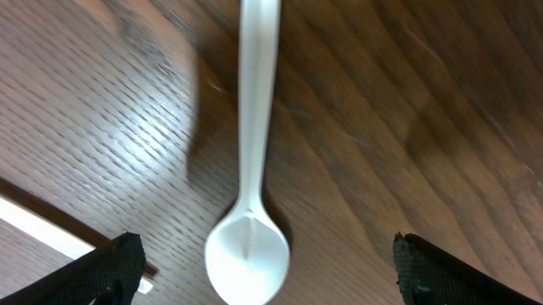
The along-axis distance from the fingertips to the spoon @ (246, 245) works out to 0.028m.
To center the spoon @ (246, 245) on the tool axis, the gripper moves 0.008m left and 0.026m down.
